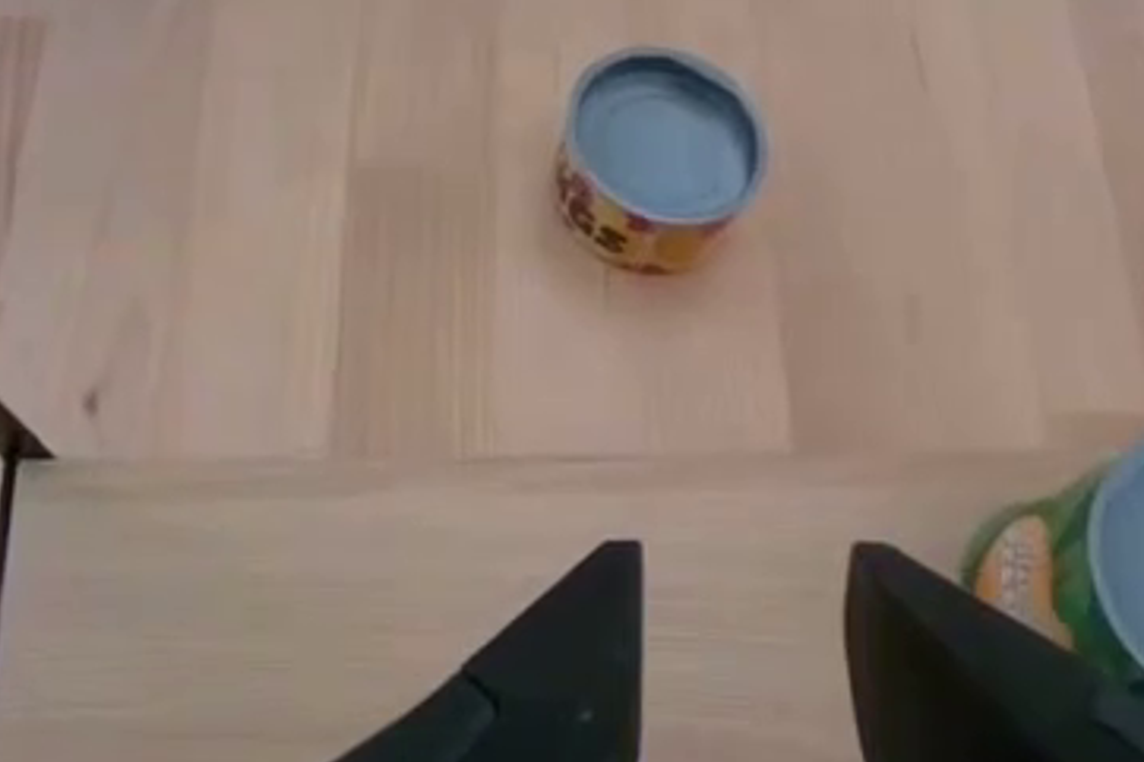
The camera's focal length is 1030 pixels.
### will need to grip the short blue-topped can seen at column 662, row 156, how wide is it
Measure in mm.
About 63 mm, judging by the image.

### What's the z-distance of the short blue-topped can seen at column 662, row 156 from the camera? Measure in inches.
Close to 12.6 in.

